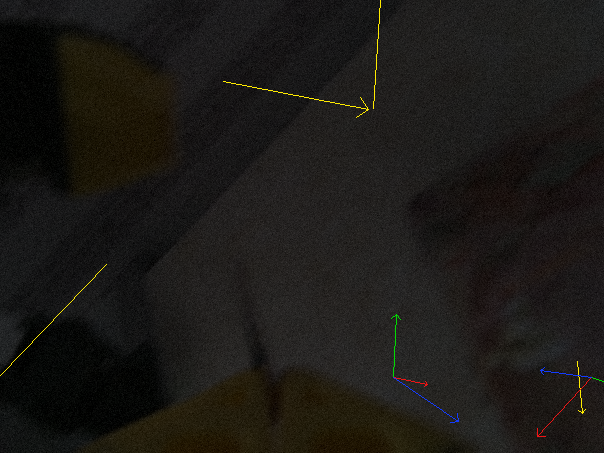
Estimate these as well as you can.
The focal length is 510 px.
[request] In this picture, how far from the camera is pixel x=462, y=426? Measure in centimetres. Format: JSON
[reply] {"estimate_cm": 31.1}
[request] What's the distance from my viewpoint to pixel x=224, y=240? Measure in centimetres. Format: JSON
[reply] {"estimate_cm": 63.4}
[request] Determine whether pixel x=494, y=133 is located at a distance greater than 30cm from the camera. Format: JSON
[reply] {"estimate": true}
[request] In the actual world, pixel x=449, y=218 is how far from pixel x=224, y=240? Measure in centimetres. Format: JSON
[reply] {"estimate_cm": 38.3}
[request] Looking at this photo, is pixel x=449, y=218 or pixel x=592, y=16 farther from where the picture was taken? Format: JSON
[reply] {"estimate": "pixel x=592, y=16"}
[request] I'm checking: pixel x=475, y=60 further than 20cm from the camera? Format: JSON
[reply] {"estimate": true}
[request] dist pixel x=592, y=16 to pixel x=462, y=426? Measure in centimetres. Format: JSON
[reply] {"estimate_cm": 36.5}
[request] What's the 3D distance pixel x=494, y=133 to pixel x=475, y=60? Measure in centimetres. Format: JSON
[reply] {"estimate_cm": 12.0}
